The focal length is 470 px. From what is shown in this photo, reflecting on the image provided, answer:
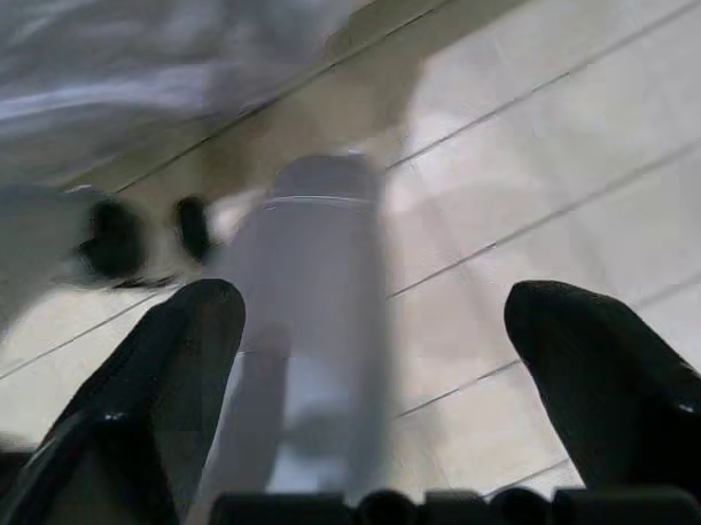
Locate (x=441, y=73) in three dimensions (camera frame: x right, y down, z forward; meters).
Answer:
(0.131, -0.273, 0.671)

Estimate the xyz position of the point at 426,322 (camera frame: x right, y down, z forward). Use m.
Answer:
(0.118, 0.095, 0.729)

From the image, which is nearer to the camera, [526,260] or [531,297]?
[531,297]

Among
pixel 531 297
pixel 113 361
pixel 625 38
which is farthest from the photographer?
pixel 625 38

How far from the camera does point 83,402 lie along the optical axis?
0.060 metres

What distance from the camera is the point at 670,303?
2.303 ft

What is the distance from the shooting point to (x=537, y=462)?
0.748m

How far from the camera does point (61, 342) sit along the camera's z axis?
770 mm

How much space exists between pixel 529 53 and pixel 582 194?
8.63 inches

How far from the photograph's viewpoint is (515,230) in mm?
698

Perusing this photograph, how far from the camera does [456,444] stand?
0.753 metres

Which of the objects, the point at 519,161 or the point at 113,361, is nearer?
the point at 113,361

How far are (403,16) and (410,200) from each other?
26.3cm

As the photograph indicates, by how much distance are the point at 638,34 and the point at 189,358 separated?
80.6cm

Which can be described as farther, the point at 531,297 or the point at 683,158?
the point at 683,158

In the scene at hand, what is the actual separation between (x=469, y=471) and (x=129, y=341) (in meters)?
0.798

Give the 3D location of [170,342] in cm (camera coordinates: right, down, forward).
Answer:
(-2.8, 1.2, 7.1)

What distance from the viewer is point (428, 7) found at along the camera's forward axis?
66.1cm

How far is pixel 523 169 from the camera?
68.5 centimetres

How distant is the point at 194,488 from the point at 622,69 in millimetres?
789

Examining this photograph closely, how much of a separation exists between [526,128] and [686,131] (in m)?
0.231

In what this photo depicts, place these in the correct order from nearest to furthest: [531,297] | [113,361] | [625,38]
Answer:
[113,361] < [531,297] < [625,38]

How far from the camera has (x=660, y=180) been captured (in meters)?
0.680
